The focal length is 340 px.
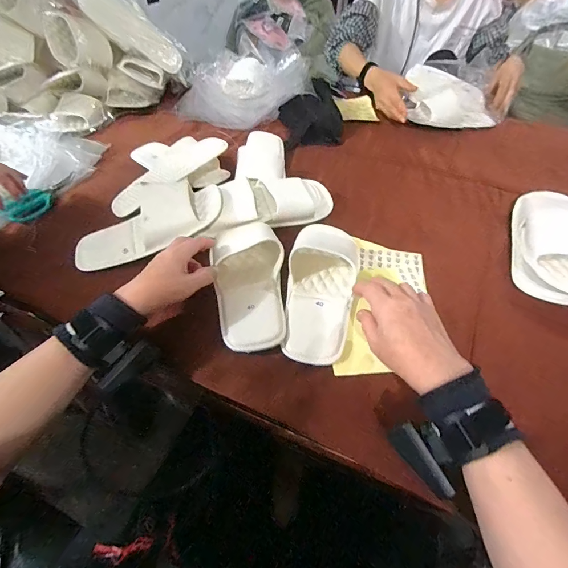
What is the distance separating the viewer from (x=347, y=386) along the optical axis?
0.41m

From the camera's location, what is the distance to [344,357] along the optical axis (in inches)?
16.82

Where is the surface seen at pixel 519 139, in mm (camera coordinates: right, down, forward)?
(590, -362, 859)

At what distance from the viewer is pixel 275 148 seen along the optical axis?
0.74 metres

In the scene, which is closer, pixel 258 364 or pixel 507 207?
pixel 258 364

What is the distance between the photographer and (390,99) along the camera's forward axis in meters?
0.83

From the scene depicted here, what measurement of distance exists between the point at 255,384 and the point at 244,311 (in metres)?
0.10

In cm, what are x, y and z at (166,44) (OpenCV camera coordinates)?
(-31.6, -64.5, 92.6)

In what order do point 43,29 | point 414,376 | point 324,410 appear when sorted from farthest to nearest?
point 43,29 → point 324,410 → point 414,376

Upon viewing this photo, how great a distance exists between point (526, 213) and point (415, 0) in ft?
2.83

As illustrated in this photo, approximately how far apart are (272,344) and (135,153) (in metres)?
0.57

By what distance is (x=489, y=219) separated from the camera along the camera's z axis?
2.049 ft

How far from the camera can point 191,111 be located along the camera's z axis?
90.3cm

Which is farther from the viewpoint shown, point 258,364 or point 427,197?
point 427,197

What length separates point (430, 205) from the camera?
0.65 meters

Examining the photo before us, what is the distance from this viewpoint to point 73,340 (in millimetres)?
356

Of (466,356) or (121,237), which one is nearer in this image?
(466,356)

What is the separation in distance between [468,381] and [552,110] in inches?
104.01

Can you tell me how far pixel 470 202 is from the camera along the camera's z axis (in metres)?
0.66

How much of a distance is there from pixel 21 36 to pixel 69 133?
0.22 metres

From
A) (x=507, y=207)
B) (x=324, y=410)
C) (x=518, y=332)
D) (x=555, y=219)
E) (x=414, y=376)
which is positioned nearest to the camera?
(x=414, y=376)

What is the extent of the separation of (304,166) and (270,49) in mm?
2058

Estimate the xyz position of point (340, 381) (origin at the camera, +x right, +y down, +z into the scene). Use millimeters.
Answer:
(68, 118, 412)
